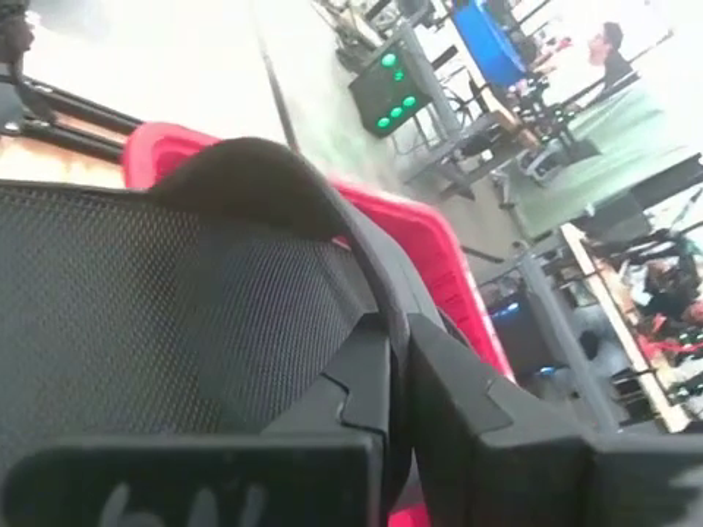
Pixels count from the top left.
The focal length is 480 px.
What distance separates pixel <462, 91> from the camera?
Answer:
~12.3 feet
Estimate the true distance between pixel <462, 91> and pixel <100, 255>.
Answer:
~13.0 feet
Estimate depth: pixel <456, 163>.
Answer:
~12.8 feet
